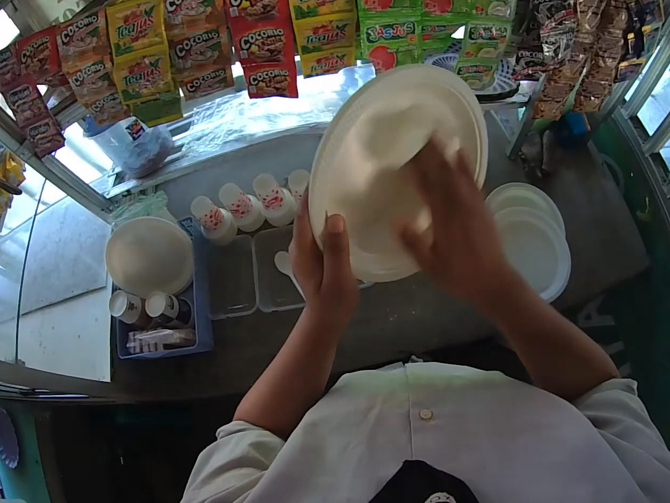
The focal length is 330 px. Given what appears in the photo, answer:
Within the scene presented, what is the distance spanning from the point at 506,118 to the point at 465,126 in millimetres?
562

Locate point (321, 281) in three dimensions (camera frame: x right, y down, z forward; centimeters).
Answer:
(-1.1, 2.5, 27.1)

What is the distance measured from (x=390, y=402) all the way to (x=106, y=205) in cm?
66.6

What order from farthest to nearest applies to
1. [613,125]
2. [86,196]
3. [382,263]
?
1. [613,125]
2. [86,196]
3. [382,263]

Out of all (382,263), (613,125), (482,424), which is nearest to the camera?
(482,424)

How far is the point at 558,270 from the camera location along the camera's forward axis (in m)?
0.570

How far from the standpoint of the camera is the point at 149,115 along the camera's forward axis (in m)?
0.365

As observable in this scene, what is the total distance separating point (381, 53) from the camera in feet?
1.098

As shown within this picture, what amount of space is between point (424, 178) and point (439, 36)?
10.39 inches

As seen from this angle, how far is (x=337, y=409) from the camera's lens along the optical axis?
0.279 metres

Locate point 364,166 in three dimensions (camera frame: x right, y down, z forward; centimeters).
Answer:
(2.5, -7.4, 27.7)

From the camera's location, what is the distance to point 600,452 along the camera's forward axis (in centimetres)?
15.2

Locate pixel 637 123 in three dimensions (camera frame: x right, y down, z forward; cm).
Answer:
(80.0, -35.5, 54.2)

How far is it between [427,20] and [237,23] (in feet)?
0.737

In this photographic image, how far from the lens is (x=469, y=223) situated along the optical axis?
0.265 meters

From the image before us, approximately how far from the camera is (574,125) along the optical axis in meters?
0.633

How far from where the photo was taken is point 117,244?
627 mm

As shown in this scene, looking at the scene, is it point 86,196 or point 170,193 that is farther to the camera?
point 170,193

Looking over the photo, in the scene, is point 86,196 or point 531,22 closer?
point 531,22

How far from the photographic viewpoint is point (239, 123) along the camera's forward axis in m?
0.591

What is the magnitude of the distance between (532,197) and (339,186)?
0.549m

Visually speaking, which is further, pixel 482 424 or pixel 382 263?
pixel 382 263

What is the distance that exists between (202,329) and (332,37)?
1.786ft
